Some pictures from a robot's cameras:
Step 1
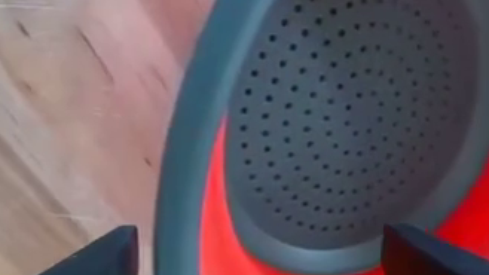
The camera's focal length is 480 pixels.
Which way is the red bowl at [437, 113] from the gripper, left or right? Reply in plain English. My answer: right.
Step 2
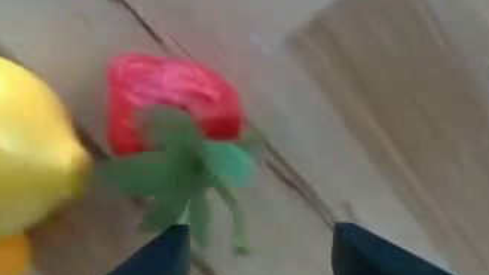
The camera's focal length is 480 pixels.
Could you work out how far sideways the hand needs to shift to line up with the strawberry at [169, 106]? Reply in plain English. My estimate is 2.1 centimeters to the left.
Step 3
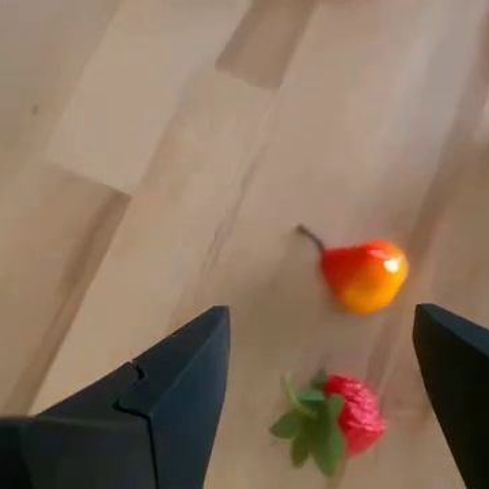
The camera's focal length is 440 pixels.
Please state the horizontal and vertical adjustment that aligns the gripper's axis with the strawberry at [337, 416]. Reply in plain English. Roughly 0.8 centimeters to the right and 6.2 centimeters down.
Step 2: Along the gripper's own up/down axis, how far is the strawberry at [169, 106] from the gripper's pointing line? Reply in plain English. 3.2 centimeters up in the tool frame.
